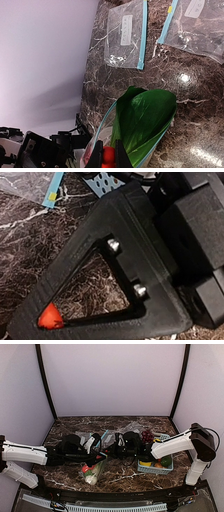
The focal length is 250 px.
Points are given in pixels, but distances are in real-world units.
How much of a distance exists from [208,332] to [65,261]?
0.832 ft

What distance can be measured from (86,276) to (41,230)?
0.085m

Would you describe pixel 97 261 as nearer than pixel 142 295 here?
No

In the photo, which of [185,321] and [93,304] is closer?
[185,321]

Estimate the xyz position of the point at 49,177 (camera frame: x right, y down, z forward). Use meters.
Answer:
(-0.098, -0.119, 0.365)

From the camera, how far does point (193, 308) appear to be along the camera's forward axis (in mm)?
90

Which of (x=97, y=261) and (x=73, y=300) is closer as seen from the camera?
(x=73, y=300)

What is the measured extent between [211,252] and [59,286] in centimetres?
6.3

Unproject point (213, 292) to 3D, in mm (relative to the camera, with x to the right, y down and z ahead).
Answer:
(35, 13, 81)

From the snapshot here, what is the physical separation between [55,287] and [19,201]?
0.856 ft

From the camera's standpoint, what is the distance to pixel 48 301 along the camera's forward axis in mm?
106

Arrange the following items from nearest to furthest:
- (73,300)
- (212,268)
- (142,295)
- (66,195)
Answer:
(212,268), (142,295), (73,300), (66,195)

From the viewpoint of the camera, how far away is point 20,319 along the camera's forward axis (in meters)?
0.106

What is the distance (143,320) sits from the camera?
9.7 centimetres

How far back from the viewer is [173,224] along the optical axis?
0.281ft

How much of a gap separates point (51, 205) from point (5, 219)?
0.213 feet

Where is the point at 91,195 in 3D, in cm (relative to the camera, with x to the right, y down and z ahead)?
(-3.2, -9.2, 37.4)

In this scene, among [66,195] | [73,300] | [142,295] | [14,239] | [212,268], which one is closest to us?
[212,268]

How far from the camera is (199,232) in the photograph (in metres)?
0.077

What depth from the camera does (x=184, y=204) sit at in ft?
0.255

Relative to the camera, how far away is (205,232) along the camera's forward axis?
0.252 ft

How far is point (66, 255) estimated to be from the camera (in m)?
0.104
